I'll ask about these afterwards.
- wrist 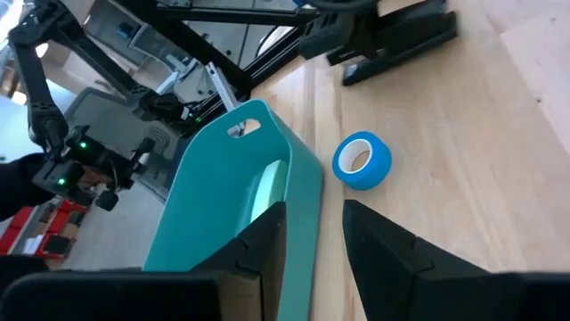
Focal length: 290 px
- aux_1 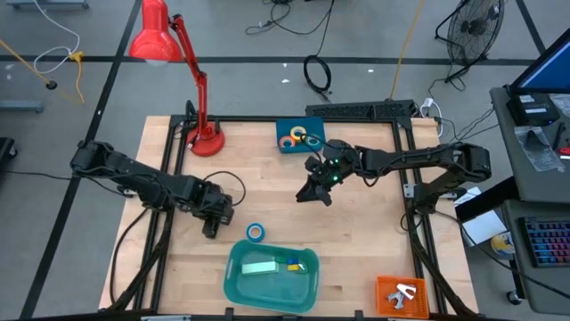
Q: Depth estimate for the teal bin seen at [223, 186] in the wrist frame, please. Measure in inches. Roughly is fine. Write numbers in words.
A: Eighteen inches.
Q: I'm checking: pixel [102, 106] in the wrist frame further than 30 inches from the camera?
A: Yes.
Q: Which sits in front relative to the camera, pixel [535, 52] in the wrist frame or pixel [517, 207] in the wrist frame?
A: Pixel [517, 207] in the wrist frame.
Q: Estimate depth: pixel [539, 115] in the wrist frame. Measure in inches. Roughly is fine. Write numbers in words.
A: Nine inches.
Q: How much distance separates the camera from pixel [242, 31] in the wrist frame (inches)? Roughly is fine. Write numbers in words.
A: One hundred forty-six inches.
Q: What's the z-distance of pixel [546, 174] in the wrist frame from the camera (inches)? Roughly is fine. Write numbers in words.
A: Eight inches.
